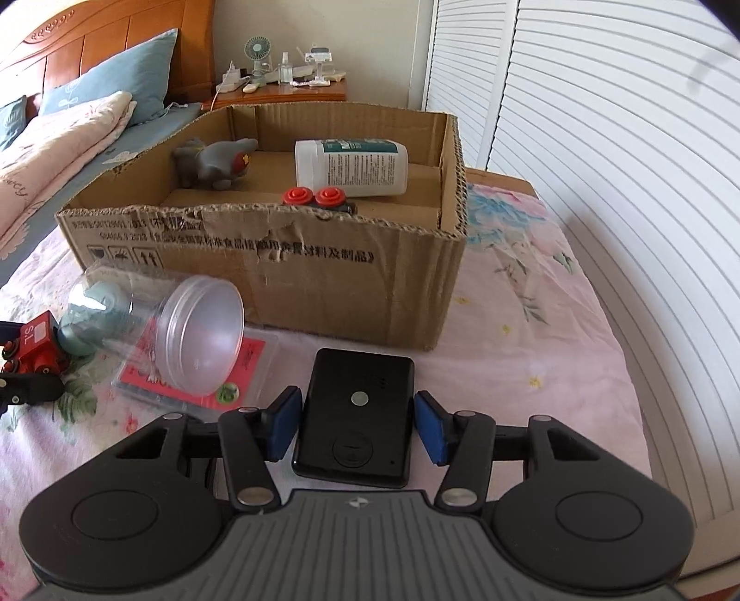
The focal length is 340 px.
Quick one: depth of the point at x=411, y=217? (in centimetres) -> In this image, the depth of the point at x=411, y=217 is roughly 24.3 centimeters.
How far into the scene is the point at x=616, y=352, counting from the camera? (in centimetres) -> The point at x=616, y=352 appears at a camera distance of 18.5 centimeters.
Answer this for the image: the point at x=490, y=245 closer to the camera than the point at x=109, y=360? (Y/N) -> N
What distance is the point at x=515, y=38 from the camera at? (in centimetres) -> The z-distance from the camera to the point at x=515, y=38 is 44.2 centimeters.
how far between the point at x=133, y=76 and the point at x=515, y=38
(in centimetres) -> The distance from the point at x=133, y=76 to the point at x=515, y=38 is 112.5 centimeters.
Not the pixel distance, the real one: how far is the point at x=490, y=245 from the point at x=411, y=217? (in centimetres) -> Between the point at x=490, y=245 and the point at x=411, y=217, the distance is 7.0 centimeters.
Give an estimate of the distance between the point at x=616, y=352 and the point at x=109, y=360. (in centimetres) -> The direct distance between the point at x=616, y=352 and the point at x=109, y=360 works out to 32.8 centimeters.
